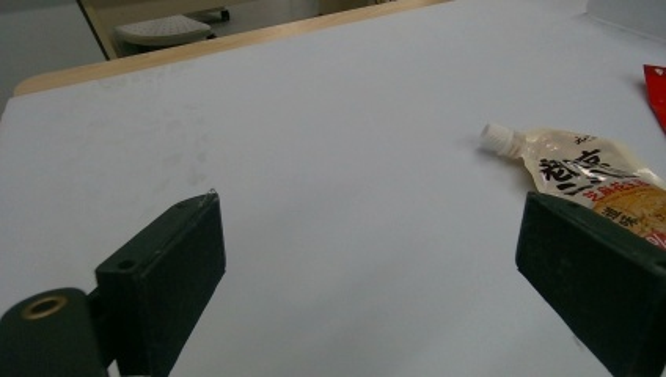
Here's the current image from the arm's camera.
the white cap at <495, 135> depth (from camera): 236 millimetres
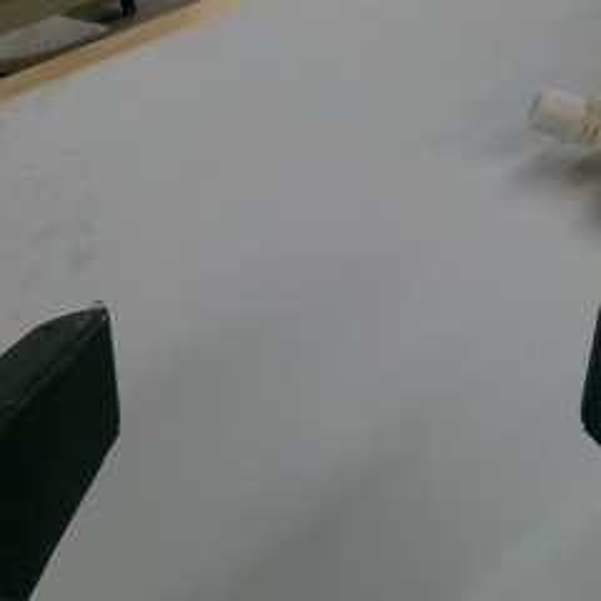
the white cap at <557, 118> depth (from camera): 222 millimetres
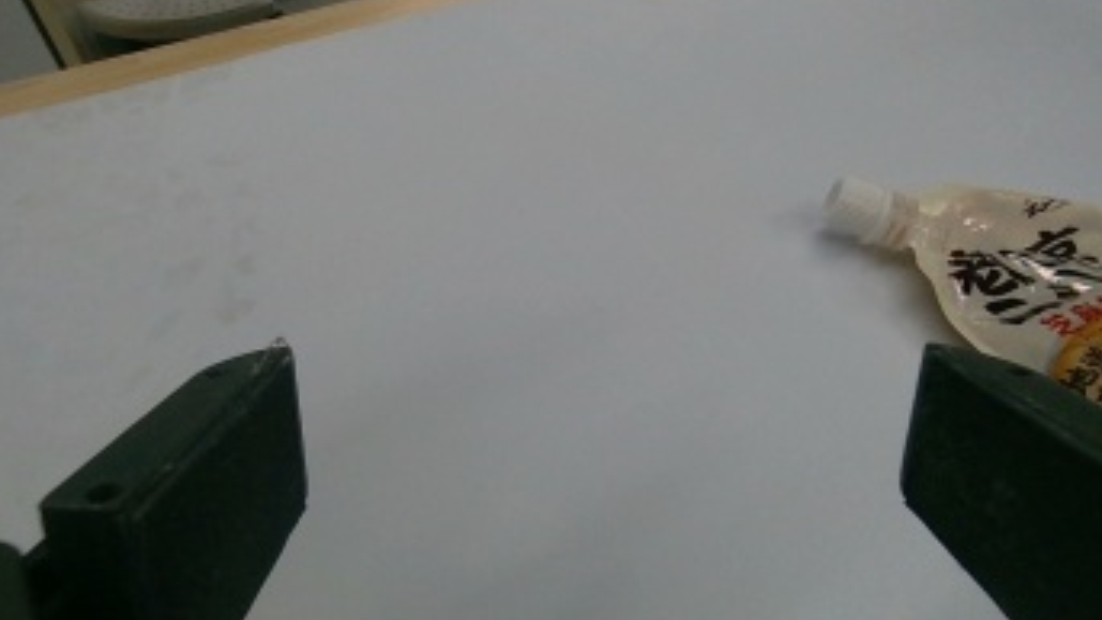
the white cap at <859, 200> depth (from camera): 230 millimetres
